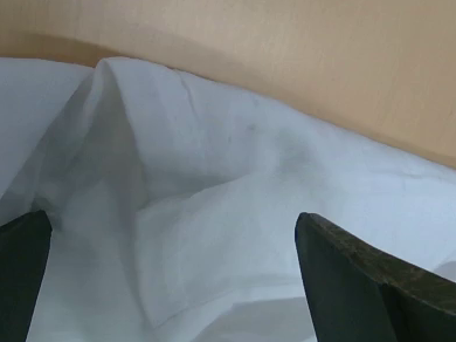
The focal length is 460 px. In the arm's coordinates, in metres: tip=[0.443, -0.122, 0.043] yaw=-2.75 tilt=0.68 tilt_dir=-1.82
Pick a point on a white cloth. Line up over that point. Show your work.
White cloth: at (174, 179)
Spot straight below the gripper: (145, 195)
Error right in the picture ≈ 0.011 m
Error up in the picture ≈ 0.004 m
Picture right, in the arm's axes = (cos(yaw), sin(yaw)) = (cos(-2.75), sin(-2.75)) = (-0.924, -0.382)
Picture up, in the arm's axes = (-sin(yaw), cos(yaw)) = (0.382, -0.924)
Move = error right × picture right + error up × picture up = 0.011 × (-0.924, -0.382) + 0.004 × (0.382, -0.924) = (-0.009, -0.008) m
Goal = tip + move = (0.443, -0.122) + (-0.009, -0.008) = (0.434, -0.130) m
Distance to move = √((-0.009)² + (-0.008)²) = 0.012 m
Lined up already (within 0.02 m)? 0.012 < 0.02, so yes
